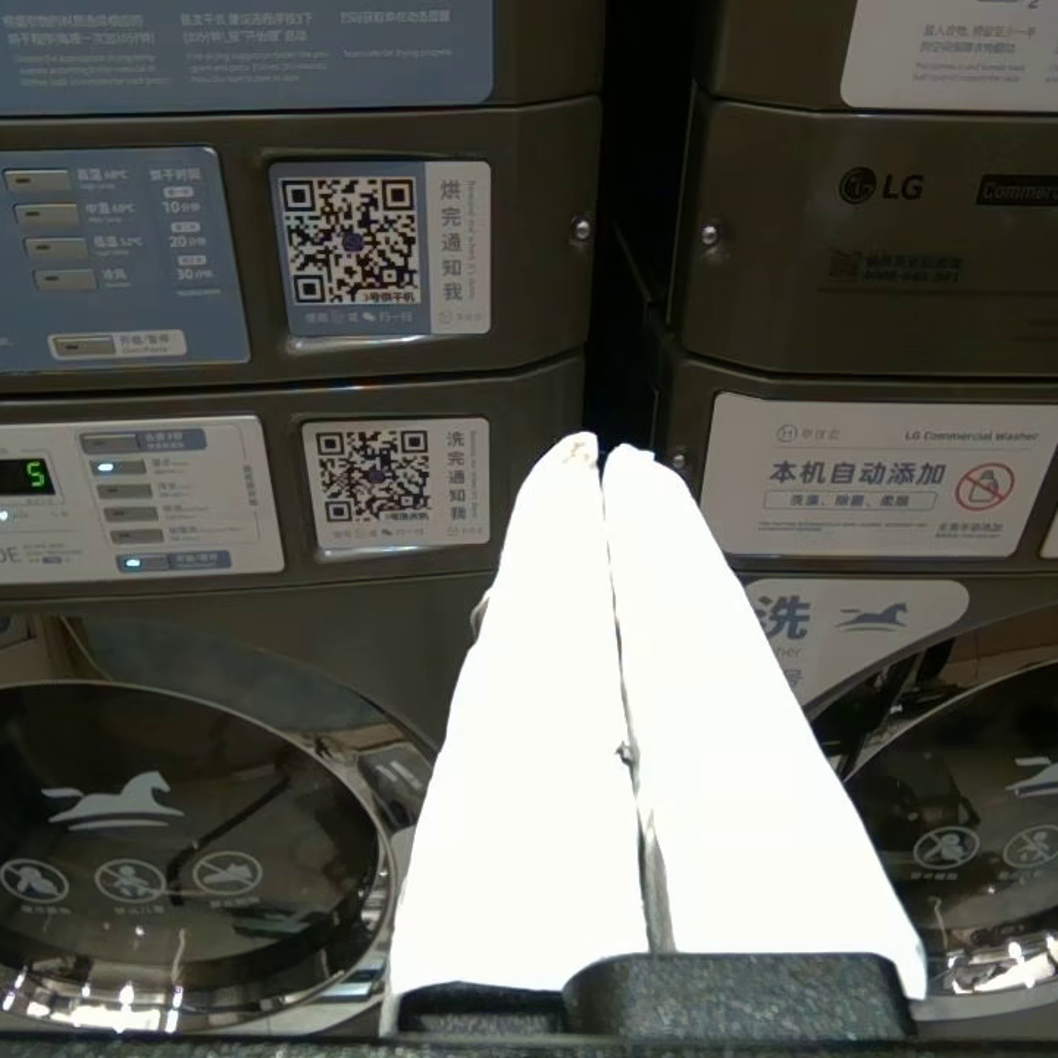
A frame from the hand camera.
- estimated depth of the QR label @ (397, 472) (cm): 54
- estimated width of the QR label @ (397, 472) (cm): 10
